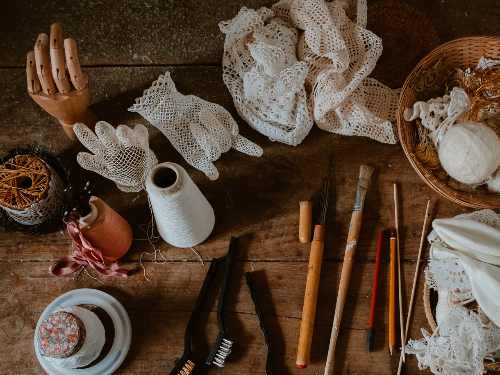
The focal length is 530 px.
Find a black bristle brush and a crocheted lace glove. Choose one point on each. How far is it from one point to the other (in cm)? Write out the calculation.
Black bristle brush: pixel (221, 338), depth: about 70.1 cm
Crocheted lace glove: pixel (192, 125), depth: about 74.4 cm
Offset across the image: about 28.9 cm
Depth offset = 74.4 - 70.1 = 4.3 cm
Distance = sqrt(offset across the image^2 + depth offset^2) = sqrt(28.9^2 + 4.3^2) = 29.2 cm
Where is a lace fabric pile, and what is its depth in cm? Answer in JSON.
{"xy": [485, 337], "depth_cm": 64.0}
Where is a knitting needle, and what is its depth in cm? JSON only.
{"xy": [399, 260], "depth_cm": 73.9}
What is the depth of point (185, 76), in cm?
81.2
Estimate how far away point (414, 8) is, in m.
0.81
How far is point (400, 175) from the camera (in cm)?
77.8
